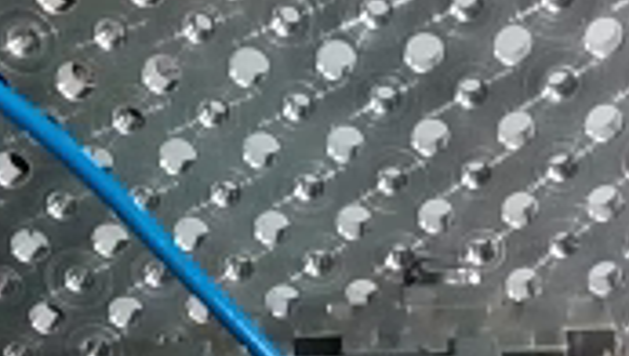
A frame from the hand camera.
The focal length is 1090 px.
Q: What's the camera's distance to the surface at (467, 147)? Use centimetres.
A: 29.2 cm
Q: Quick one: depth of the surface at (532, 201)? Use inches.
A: 11.7 in
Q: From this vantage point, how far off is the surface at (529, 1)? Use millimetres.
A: 277 mm
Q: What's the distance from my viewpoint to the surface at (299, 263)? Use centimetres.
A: 31.2 cm
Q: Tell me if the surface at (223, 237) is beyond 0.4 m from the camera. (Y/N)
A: N
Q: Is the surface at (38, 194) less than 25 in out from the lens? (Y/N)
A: Y
